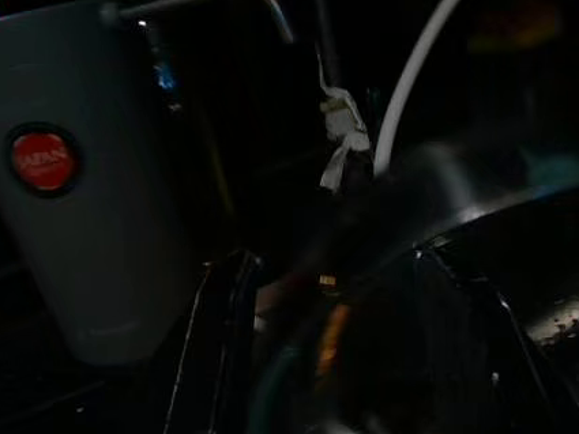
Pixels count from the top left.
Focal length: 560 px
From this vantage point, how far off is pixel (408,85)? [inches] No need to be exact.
16 in
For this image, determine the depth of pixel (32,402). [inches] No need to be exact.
15 in
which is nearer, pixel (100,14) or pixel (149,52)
Pixel (100,14)
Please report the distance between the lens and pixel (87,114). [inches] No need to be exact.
13 in
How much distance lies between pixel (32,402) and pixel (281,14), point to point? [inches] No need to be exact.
12 in
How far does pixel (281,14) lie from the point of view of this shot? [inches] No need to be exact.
12 in
